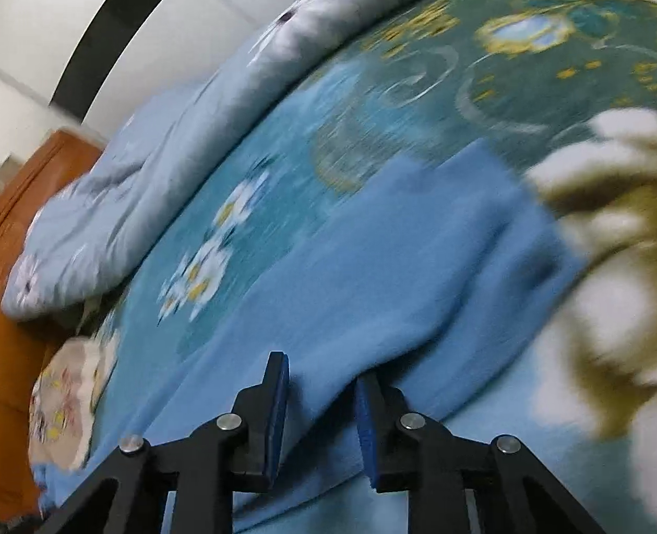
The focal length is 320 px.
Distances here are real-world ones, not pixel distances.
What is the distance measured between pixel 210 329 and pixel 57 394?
561mm

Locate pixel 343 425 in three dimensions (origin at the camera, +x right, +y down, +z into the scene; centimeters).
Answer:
(0.6, 6.3, 11.7)

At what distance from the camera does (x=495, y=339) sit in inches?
3.72

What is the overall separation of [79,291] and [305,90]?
65.4 cm

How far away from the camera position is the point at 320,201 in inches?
8.57

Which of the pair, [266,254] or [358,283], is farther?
[266,254]

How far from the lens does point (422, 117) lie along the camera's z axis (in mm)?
183

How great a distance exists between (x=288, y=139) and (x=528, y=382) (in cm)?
30.5

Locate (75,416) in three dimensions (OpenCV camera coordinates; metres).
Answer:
(-0.507, 0.298, 0.442)

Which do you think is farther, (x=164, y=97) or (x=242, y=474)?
(x=164, y=97)

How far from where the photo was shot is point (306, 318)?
15.3cm

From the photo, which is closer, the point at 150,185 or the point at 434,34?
the point at 434,34

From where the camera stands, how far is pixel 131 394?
0.331 metres

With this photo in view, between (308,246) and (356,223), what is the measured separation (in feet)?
0.105

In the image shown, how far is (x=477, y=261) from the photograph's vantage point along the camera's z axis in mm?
110

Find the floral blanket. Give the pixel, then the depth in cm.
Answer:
(500, 56), 15.6 cm

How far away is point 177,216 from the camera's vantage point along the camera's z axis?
0.500 m

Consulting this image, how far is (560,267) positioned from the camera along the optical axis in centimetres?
9.0
